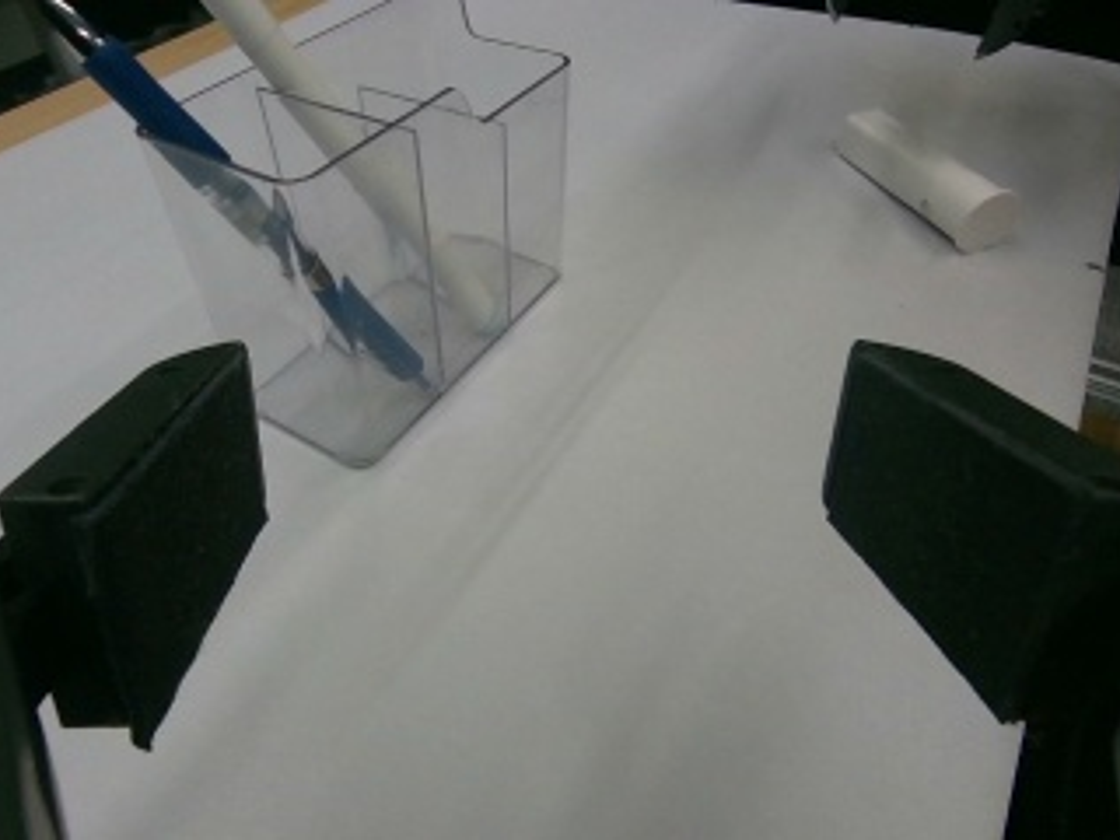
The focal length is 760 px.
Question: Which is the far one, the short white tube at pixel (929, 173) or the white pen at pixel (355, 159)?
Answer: The short white tube.

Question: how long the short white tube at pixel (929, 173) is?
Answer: Approximately 3.5 in.

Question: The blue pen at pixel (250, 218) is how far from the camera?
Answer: Approximately 7.5 in.

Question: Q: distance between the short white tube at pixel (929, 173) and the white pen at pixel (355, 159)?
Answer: Approximately 10.1 in.

